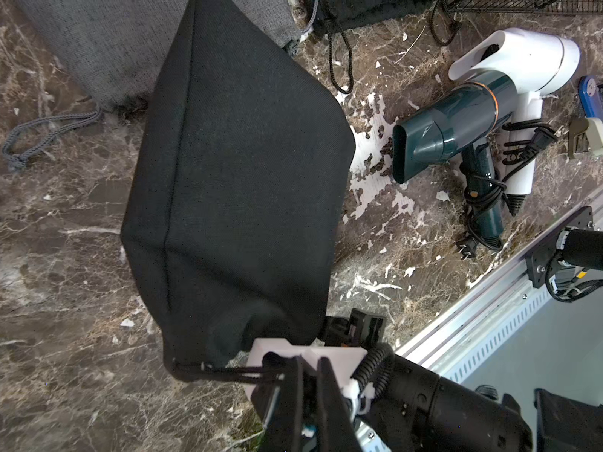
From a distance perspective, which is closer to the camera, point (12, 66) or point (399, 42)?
point (12, 66)

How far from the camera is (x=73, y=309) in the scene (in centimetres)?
22.1

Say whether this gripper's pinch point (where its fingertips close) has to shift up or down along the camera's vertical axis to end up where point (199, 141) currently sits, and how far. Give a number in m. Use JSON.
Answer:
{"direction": "up", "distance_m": 0.097}

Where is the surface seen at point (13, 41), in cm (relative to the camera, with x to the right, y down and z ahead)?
(-21.0, -12.7, 19.0)

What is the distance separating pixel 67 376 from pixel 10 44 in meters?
0.249

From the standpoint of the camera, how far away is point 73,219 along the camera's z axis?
0.701ft

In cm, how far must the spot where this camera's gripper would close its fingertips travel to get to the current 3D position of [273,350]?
6.8

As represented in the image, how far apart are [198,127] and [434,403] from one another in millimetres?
224

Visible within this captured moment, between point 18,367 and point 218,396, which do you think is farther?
point 218,396

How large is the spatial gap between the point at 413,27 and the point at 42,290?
17.97 inches

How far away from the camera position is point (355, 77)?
28.6cm

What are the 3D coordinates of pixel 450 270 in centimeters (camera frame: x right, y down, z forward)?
(22.6, 6.3, 37.7)

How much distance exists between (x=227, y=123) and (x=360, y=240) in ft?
0.696

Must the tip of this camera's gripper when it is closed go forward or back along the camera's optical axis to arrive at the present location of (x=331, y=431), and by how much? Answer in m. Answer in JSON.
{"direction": "back", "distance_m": 0.033}

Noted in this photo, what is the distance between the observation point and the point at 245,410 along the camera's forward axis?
0.935 ft

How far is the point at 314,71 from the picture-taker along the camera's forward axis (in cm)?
26.9

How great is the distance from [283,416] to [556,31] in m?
0.640

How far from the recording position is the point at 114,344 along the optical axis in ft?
0.767

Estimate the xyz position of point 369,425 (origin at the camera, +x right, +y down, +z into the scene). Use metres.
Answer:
(0.052, 0.141, 0.189)

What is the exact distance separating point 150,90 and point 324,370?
22.3cm

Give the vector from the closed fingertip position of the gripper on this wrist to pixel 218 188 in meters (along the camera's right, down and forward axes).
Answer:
(-0.054, -0.072, 0.062)

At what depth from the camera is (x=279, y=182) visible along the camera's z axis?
17.6 cm

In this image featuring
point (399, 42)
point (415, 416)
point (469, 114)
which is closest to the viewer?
point (415, 416)

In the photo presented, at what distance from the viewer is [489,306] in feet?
1.369

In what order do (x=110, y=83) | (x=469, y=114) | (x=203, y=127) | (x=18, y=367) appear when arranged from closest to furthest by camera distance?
1. (x=203, y=127)
2. (x=110, y=83)
3. (x=18, y=367)
4. (x=469, y=114)

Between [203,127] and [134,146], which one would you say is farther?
[134,146]

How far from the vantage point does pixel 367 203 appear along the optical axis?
1.020 feet
